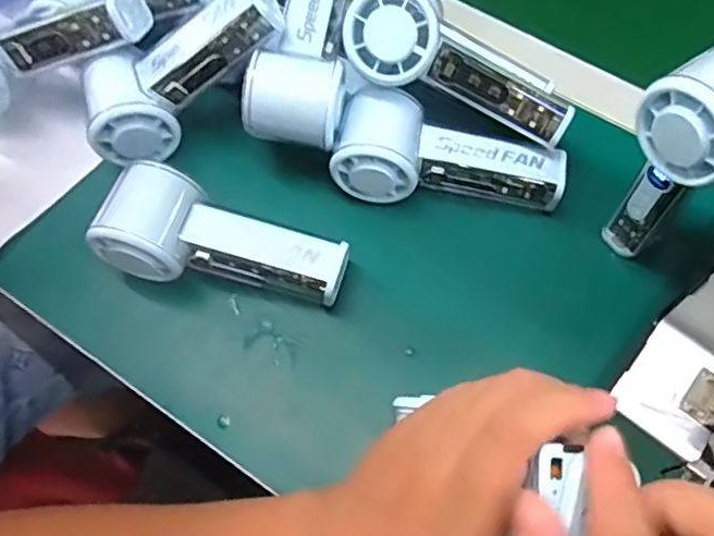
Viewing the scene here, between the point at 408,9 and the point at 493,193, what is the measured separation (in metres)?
0.128

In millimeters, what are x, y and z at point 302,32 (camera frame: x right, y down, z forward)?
(-35, -156, 418)

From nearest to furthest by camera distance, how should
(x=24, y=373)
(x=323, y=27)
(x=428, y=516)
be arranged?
(x=428, y=516) → (x=323, y=27) → (x=24, y=373)

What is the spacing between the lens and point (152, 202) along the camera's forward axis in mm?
393

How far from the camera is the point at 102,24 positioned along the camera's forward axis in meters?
0.415

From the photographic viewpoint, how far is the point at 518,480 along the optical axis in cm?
19.0

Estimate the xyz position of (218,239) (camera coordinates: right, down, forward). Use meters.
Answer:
(-0.085, -0.017, 0.389)

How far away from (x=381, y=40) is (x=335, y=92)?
4.2 centimetres

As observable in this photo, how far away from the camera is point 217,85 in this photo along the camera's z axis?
1.399 ft

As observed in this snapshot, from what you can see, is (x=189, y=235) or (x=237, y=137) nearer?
(x=189, y=235)

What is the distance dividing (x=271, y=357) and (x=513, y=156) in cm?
20.6

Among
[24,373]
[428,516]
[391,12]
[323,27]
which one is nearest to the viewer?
[428,516]

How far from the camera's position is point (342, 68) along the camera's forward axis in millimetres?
396

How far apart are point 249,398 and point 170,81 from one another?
213 millimetres

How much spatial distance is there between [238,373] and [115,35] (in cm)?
23.6

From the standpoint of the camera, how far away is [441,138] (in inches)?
15.98

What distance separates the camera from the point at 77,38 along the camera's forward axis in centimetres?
42.4

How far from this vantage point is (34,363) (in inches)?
23.48

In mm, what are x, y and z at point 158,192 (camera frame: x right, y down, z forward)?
(-123, -47, 395)

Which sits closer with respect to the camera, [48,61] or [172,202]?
[172,202]

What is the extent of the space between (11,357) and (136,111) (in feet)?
1.001

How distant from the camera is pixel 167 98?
42.5 centimetres

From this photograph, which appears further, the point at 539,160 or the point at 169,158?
the point at 169,158
